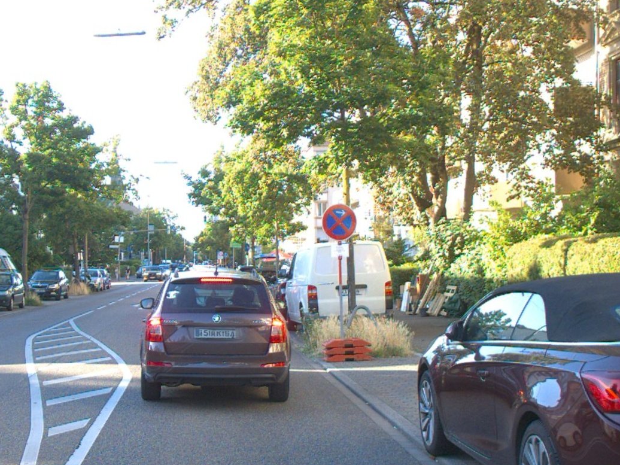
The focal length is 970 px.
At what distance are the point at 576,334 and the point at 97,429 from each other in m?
5.14

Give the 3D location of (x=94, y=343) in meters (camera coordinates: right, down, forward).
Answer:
(-4.25, 2.09, 18.74)

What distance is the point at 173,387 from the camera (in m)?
10.4

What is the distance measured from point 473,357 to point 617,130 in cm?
2626

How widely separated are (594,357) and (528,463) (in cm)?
87

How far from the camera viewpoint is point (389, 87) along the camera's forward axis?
16.6m

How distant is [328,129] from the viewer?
671 inches

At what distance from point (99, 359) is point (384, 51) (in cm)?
756

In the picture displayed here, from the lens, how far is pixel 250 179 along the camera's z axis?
36.1m

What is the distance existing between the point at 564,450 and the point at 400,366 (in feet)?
31.2

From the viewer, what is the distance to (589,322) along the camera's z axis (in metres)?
5.48

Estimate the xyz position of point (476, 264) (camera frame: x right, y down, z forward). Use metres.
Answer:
(4.13, 0.77, 24.54)

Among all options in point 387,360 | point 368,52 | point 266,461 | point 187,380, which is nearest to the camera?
point 266,461

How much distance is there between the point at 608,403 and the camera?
4.88 meters

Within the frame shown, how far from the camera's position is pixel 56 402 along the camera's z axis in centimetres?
1063

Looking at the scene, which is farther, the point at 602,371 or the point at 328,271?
the point at 328,271

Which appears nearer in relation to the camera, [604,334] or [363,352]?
[604,334]

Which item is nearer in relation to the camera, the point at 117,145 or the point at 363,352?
the point at 363,352

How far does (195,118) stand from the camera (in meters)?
26.6

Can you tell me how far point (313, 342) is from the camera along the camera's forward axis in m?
17.9

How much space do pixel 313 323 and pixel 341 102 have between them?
3.90m

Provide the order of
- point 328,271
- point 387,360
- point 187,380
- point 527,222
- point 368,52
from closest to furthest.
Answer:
1. point 187,380
2. point 387,360
3. point 368,52
4. point 328,271
5. point 527,222

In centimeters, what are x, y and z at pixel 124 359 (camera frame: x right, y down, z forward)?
(-308, 202, 1584)
